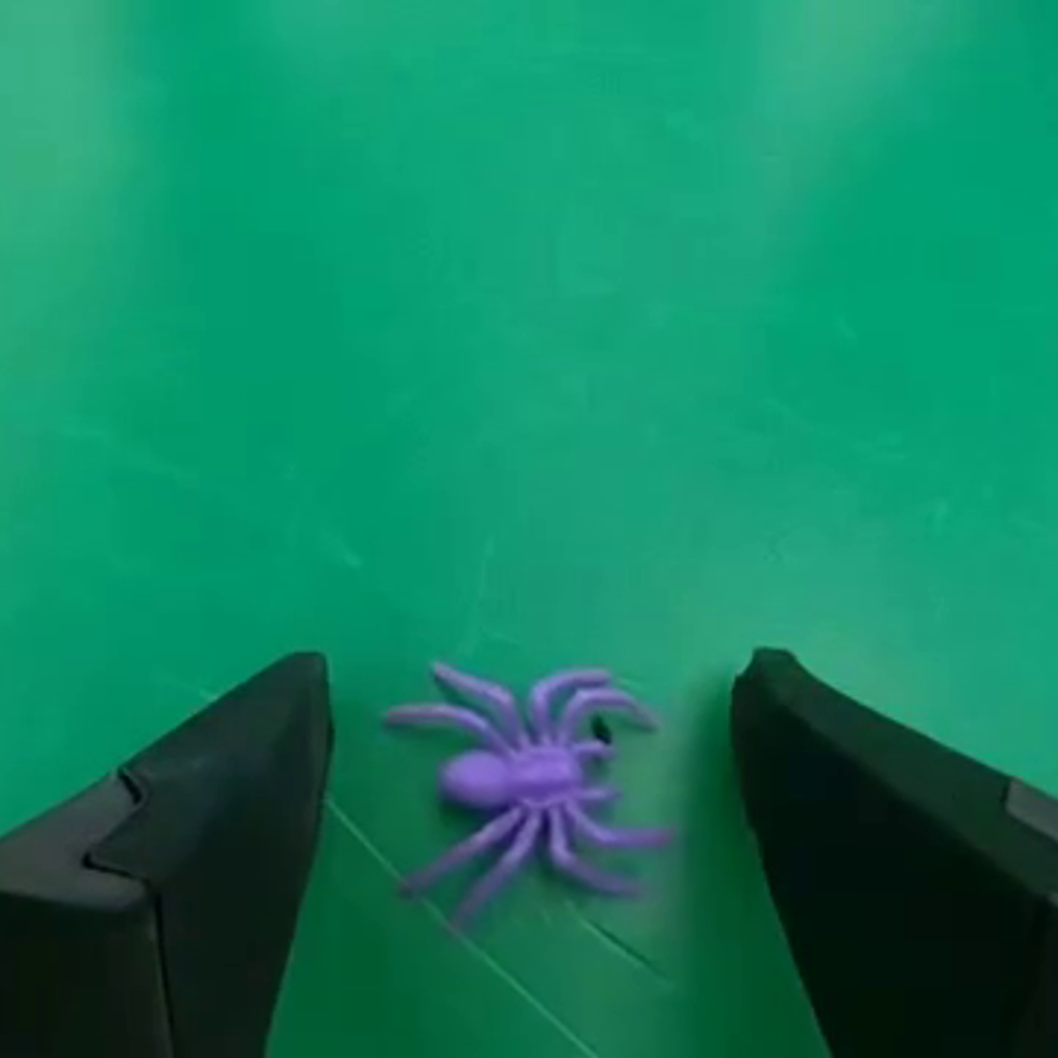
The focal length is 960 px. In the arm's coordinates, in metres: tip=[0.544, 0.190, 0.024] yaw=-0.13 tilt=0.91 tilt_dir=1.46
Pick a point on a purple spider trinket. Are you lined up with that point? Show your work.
Purple spider trinket: at (521, 792)
Going straight down, the gripper lands at: (536, 702)
Error right in the image: about -0.002 m
Error up in the image: about -0.010 m
Image right, in the arm's axes = (cos(yaw), sin(yaw)) = (cos(-0.13), sin(-0.13)) = (0.992, -0.130)
Image up, in the arm's axes = (-sin(yaw), cos(yaw)) = (0.130, 0.992)
Move = error right * image right + error up * image up = -0.002 * (0.992, -0.130) + (-0.010) * (0.130, 0.992) = (-0.003, -0.010) m
Goal = tip + move = (0.544, 0.190) + (-0.003, -0.010) = (0.541, 0.180) m
Distance to move = sqrt((-0.003)^2 + (-0.010)^2) = 0.010 m
Lined up (within 0.02 m)? 0.010 < 0.02, so yes
